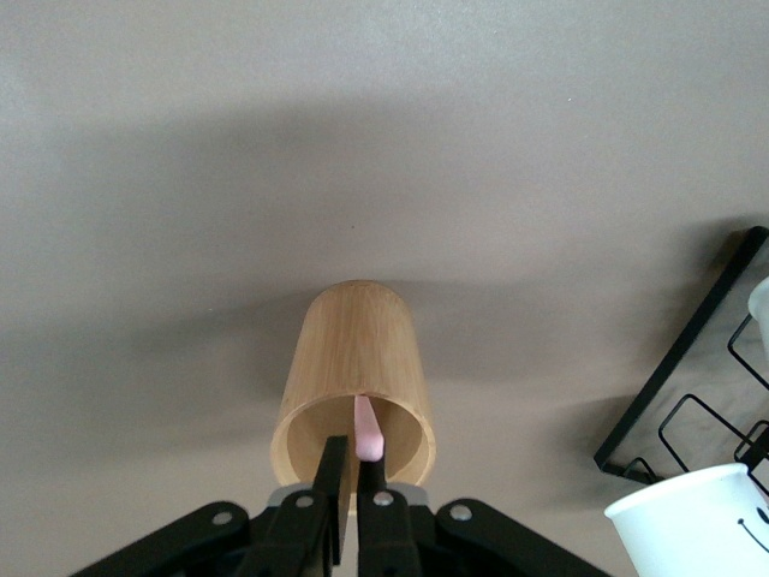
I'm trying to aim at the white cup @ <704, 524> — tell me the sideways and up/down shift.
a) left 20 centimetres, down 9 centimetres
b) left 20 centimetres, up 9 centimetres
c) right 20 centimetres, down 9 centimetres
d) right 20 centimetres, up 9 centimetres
c

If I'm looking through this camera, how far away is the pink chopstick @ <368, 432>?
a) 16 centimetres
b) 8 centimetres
a

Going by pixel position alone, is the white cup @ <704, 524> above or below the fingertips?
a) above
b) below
b

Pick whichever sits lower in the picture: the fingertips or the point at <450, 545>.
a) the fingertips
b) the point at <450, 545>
b

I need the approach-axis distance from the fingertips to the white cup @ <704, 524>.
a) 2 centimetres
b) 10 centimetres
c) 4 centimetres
b

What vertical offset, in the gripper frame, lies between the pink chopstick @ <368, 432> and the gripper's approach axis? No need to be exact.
Up 1 centimetre.

